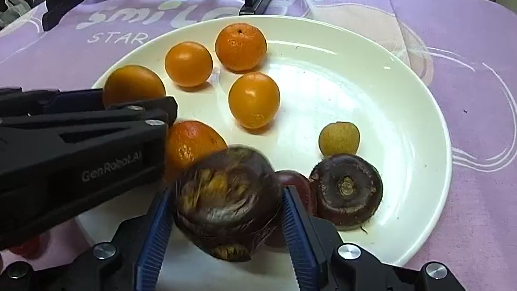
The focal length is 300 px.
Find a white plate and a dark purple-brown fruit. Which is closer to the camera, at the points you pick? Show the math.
White plate: pixel (331, 74), depth ~ 24.5 cm
Dark purple-brown fruit: pixel (227, 198), depth ~ 10.3 cm
Comparison: 10.3 < 24.5
Closer to the camera: dark purple-brown fruit
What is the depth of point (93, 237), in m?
0.133
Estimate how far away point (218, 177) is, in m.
0.110
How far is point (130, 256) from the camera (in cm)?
7.8
